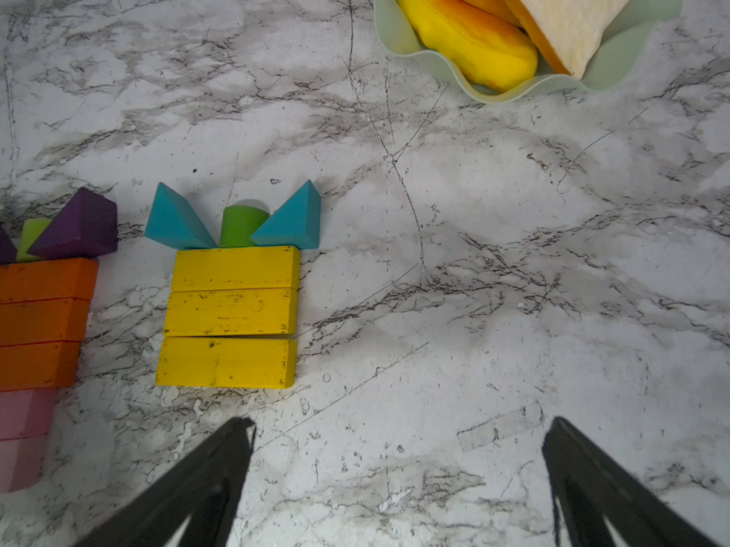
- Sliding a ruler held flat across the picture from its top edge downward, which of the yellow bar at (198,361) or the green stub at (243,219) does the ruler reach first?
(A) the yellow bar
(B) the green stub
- B
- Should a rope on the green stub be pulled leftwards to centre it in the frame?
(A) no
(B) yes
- A
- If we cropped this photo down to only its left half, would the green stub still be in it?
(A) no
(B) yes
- B
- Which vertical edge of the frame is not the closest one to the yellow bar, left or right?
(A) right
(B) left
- A
